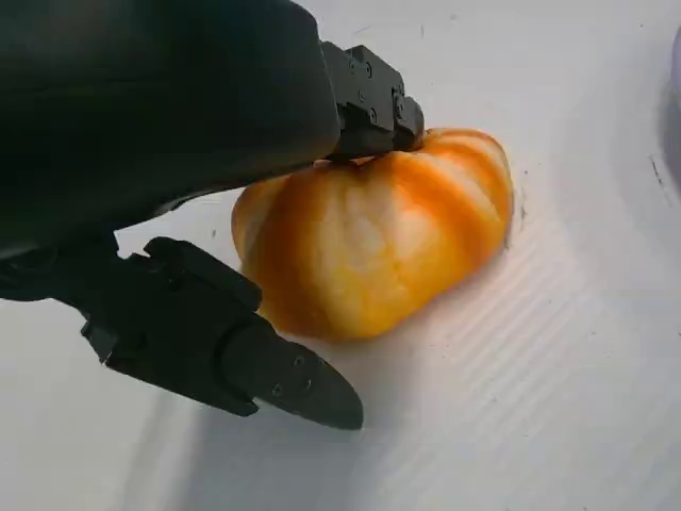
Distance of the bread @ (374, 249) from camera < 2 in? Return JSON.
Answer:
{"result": false}
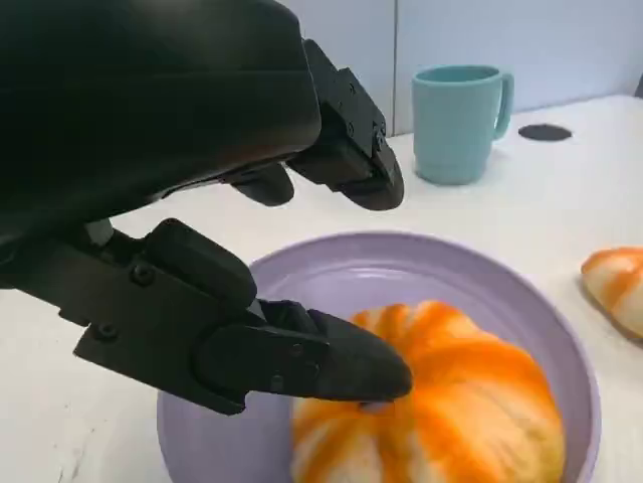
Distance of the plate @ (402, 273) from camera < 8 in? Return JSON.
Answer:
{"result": false}
